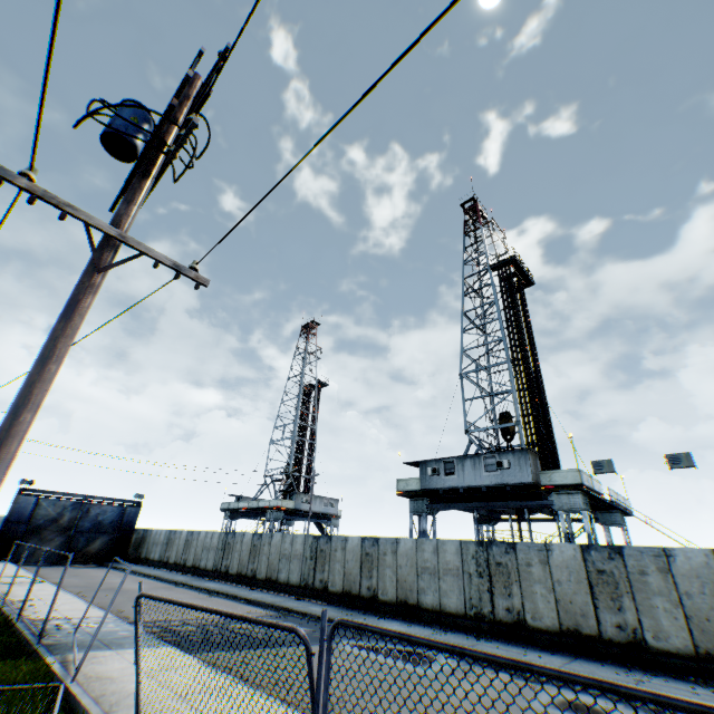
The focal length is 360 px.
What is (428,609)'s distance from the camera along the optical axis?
16172 millimetres

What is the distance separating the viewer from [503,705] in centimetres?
827

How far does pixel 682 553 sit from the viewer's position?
1152 cm

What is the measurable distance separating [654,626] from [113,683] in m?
15.2

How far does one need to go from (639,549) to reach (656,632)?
231cm

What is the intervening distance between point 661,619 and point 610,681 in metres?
13.6

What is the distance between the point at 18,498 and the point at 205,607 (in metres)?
43.0

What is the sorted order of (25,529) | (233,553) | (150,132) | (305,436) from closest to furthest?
(150,132)
(233,553)
(25,529)
(305,436)

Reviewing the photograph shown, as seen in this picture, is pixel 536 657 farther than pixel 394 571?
No

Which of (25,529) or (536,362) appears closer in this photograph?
(536,362)

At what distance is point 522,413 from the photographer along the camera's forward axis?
25.3 metres

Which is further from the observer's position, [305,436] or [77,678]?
[305,436]

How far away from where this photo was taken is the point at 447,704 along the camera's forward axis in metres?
8.13

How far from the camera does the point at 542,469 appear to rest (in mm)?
23125

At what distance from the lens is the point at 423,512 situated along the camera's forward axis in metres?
23.5

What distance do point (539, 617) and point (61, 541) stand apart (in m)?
42.9

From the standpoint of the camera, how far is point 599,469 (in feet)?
54.0

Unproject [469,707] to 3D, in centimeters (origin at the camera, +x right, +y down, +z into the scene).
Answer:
(252, 789, 802)

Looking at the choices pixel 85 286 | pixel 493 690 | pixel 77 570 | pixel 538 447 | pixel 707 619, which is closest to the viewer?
pixel 85 286

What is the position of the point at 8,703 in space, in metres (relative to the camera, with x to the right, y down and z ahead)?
(-6.15, 6.11, 6.30)

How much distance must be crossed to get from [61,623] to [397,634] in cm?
1521

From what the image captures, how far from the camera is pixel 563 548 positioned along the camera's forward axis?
1367 cm

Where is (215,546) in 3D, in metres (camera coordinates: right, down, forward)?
(-11.69, 15.66, 29.56)
